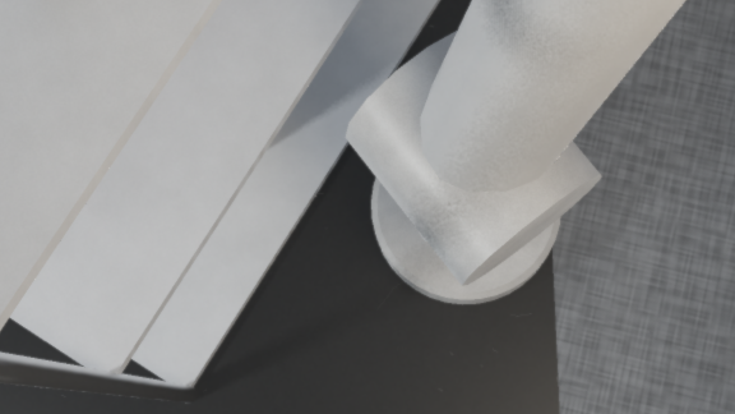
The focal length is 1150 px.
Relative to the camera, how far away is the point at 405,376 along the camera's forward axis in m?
0.743

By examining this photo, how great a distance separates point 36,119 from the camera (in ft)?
1.351

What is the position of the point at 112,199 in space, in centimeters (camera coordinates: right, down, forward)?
(-13.0, -0.4, 58.6)

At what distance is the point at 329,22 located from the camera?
598mm

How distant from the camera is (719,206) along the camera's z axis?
752 millimetres

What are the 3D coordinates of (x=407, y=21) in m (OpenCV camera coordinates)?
(0.027, -0.126, 0.780)

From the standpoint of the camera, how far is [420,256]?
0.722 m

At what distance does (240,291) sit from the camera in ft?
2.465

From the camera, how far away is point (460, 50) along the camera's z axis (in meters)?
0.487

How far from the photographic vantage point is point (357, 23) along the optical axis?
782mm

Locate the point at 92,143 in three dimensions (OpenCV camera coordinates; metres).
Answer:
(-0.098, -0.022, 0.409)

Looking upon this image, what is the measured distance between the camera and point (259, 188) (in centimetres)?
76.4
